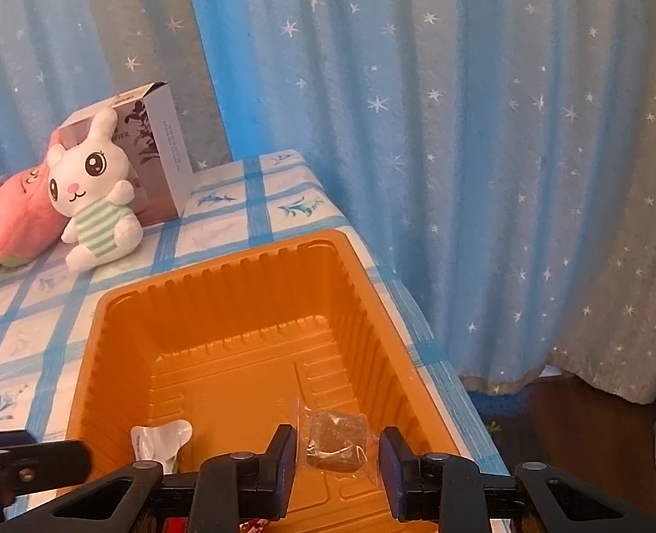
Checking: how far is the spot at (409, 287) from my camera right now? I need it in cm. Approximately 91.1 cm
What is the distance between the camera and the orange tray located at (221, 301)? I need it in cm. Approximately 36.3 cm
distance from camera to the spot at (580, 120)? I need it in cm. Approximately 70.5 cm
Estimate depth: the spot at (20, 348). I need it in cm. Approximately 41.0 cm
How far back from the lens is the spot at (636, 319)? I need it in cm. Approximately 93.0 cm
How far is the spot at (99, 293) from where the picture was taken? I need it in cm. Approximately 47.0 cm
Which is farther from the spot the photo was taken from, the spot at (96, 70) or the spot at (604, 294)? The spot at (604, 294)
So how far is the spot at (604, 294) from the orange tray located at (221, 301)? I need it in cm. Approximately 97.6 cm
